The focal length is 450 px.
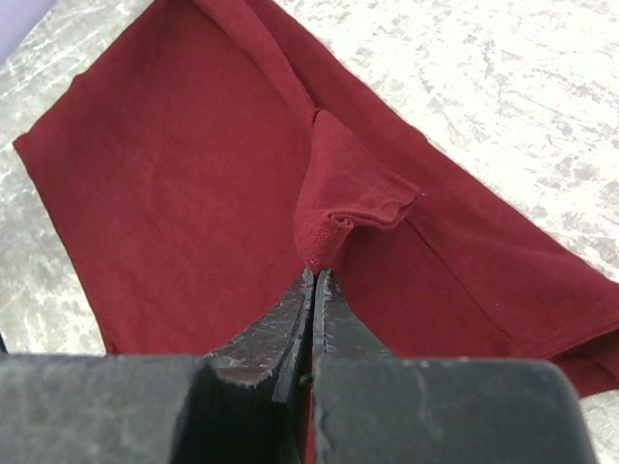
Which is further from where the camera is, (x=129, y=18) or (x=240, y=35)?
(x=129, y=18)

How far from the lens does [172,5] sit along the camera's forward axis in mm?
549

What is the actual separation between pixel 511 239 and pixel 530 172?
5.7cm

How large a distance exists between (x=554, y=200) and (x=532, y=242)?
0.04 m

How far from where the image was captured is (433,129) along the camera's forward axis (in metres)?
0.37

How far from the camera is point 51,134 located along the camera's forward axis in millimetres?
578

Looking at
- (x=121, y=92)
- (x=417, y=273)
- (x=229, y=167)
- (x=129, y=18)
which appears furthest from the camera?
(x=129, y=18)

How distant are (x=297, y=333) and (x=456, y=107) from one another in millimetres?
324

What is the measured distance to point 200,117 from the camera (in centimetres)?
47.7

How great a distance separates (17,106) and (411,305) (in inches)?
24.26

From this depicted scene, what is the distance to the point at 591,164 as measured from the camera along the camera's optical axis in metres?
0.31

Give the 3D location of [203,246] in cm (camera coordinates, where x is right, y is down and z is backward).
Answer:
(-10.0, 1.4, -42.9)

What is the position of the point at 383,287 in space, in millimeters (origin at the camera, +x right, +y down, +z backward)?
(58, 43, -343)

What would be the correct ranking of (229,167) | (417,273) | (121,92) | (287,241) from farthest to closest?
(121,92) > (229,167) > (287,241) > (417,273)

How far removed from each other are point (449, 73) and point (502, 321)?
0.21 metres

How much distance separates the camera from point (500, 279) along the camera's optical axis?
30.6 centimetres

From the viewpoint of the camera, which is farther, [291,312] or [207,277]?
[207,277]

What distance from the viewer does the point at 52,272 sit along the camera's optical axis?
1.673 ft

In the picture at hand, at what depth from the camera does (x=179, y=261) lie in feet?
1.43

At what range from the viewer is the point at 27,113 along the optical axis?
61.9 centimetres

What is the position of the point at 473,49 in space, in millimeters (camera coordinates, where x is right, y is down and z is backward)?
(142, -158, -372)

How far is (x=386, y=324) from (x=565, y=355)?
0.12 m

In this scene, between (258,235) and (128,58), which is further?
(128,58)
